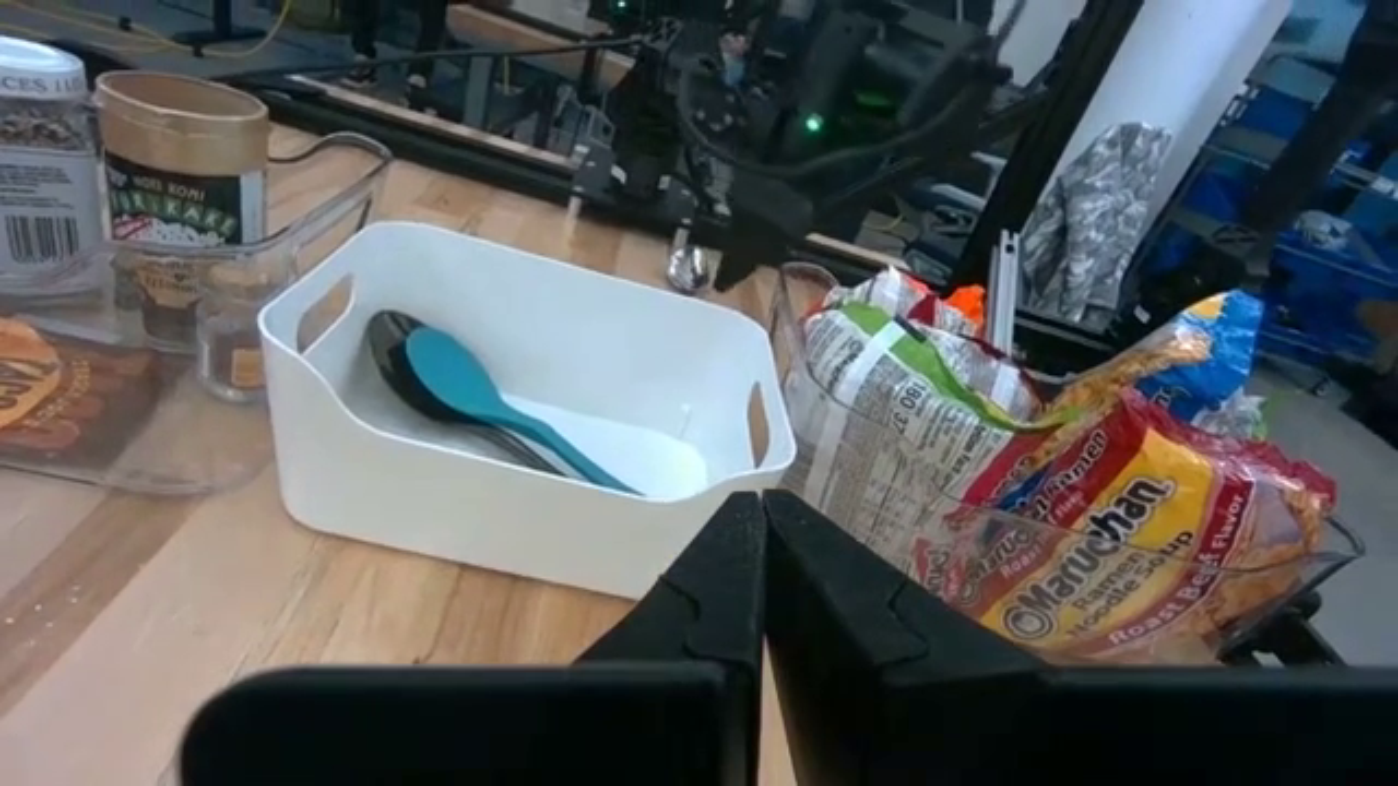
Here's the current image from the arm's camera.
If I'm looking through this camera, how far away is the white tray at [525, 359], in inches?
15.2

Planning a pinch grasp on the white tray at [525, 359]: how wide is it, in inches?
7.5

